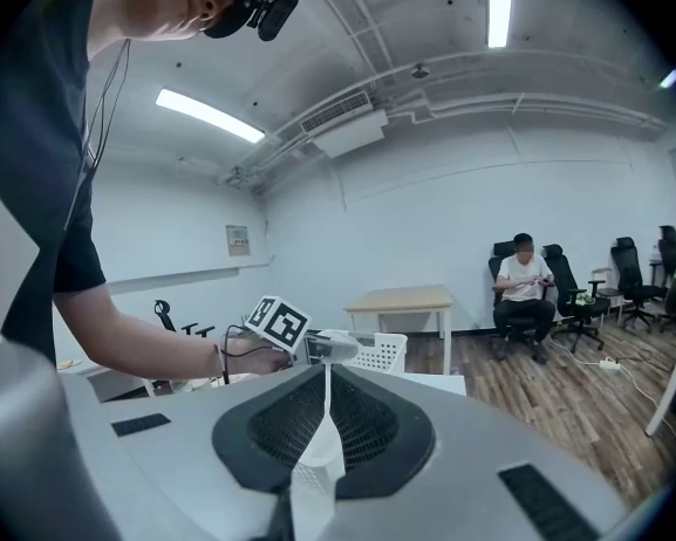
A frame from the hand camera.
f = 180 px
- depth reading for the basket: 0.4 metres
